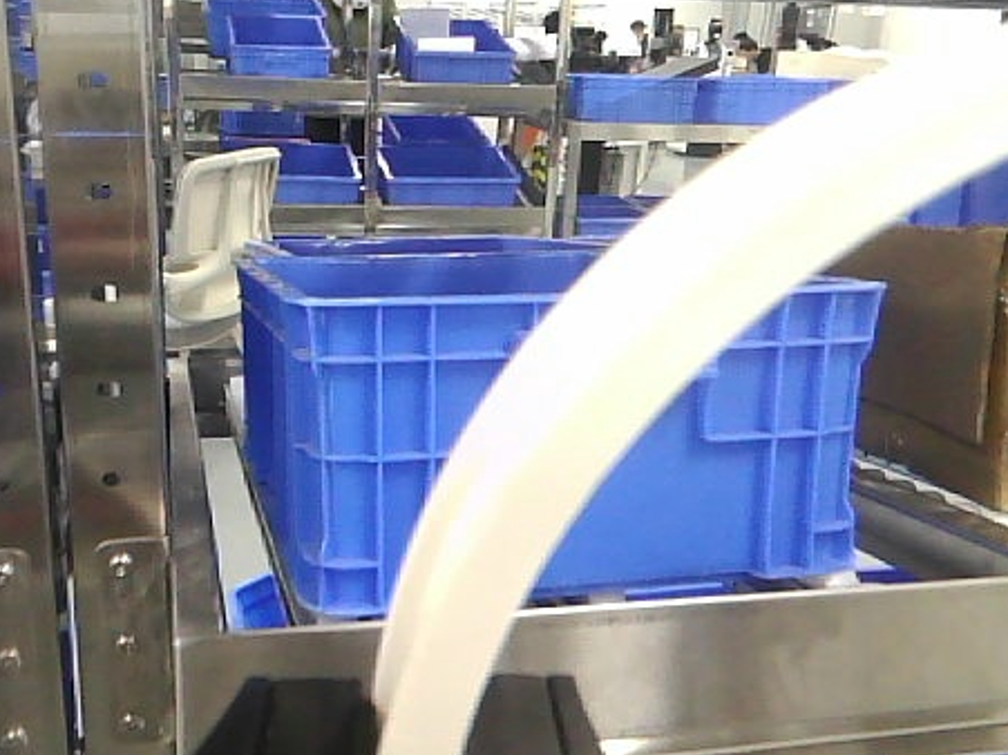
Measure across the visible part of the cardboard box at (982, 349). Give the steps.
True span ~ 21.5 cm
Endpoints: (982, 228), (982, 501)
Apparent span = 501 - 228 = 273 px
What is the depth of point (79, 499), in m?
0.56
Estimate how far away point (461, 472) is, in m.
0.09
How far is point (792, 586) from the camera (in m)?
0.69
